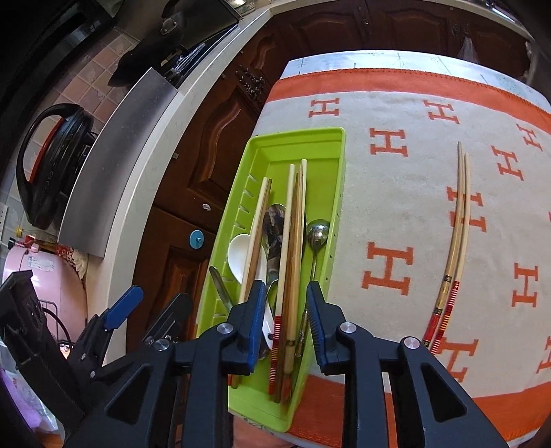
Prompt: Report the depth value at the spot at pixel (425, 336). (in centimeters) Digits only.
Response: 14.7

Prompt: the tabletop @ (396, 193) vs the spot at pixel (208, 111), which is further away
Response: spot at pixel (208, 111)

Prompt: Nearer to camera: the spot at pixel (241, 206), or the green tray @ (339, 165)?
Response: green tray @ (339, 165)

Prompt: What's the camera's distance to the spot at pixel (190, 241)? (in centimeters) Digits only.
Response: 37.4

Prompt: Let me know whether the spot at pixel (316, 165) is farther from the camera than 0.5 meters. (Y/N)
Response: N.

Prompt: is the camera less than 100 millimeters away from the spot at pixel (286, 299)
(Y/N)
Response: N.

